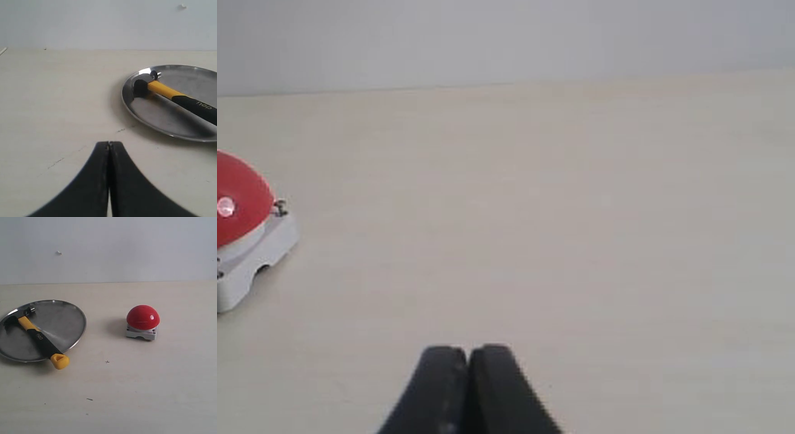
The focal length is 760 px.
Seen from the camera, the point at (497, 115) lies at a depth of 64.1 centimetres.
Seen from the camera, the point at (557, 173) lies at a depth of 55.2 centimetres.
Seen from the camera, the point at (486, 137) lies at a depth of 60.5 centimetres.
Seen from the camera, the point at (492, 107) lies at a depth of 65.6 centimetres.
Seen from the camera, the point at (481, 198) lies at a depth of 52.7 centimetres.
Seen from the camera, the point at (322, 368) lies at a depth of 38.8 centimetres.
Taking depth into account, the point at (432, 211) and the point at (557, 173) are 10.0 centimetres apart.
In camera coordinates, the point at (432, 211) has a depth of 51.3 centimetres.
